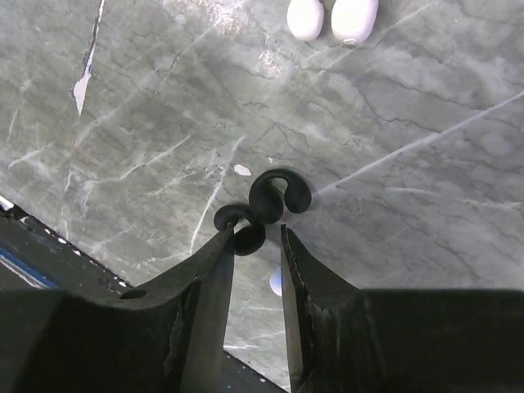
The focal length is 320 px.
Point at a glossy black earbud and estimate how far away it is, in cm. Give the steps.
Location: (266, 205)
Endpoints: (249, 204), (306, 184)
Size in pixels = √((306 - 249)² + (204 - 184)²) = 60 px
Real size ≈ 2.8 cm
Depth = focal length · real size / size in pixels = 320 · 2.8 / 60 = 14.9 cm
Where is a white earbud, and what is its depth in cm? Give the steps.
Location: (308, 29)
Endpoints: (286, 20), (322, 20)
Size in pixels = 322 - 286 = 36 px
Real size ≈ 1.2 cm
Depth = focal length · real size / size in pixels = 320 · 1.2 / 36 = 10.7 cm
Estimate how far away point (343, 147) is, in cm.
12.8
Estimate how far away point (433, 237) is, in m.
0.14
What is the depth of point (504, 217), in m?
0.12
